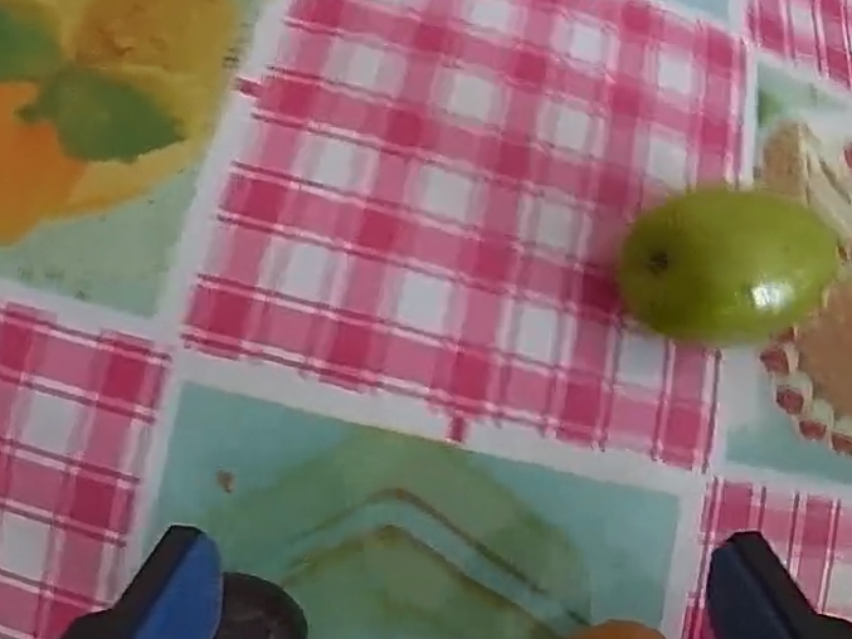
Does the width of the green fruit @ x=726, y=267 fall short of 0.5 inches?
no
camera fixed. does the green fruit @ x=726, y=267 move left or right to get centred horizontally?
left
